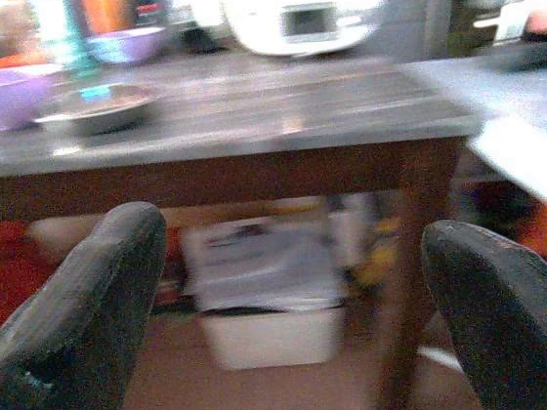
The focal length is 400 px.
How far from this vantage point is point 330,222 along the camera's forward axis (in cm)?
100.5

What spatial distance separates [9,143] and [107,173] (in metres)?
0.151

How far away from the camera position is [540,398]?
0.063 meters

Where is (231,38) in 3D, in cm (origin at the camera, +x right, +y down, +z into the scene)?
(-10.2, -40.9, 96.2)

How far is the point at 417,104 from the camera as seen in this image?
1.574 feet

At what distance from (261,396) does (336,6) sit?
2.865 ft

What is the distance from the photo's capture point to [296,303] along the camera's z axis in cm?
87.3

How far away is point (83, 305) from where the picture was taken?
0.061m

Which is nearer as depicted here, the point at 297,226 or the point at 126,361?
the point at 126,361

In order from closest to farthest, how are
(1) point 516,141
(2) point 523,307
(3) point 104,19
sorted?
(2) point 523,307
(1) point 516,141
(3) point 104,19

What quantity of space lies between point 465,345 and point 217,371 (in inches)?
40.45

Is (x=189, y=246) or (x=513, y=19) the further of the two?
(x=189, y=246)

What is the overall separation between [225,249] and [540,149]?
74.7cm

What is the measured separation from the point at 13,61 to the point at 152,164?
696 mm

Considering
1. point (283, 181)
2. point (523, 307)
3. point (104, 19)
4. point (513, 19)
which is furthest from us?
point (104, 19)

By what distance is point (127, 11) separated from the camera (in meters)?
0.922

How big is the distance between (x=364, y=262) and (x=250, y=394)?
42.9cm

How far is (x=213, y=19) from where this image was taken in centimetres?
93.3

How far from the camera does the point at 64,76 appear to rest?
0.740 meters

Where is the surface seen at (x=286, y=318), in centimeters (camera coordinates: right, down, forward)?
(3.0, 26.1, 90.6)

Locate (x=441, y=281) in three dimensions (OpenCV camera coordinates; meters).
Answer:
(0.040, 0.018, 0.093)

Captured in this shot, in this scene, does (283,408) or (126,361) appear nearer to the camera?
(126,361)

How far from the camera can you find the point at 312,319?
912 millimetres
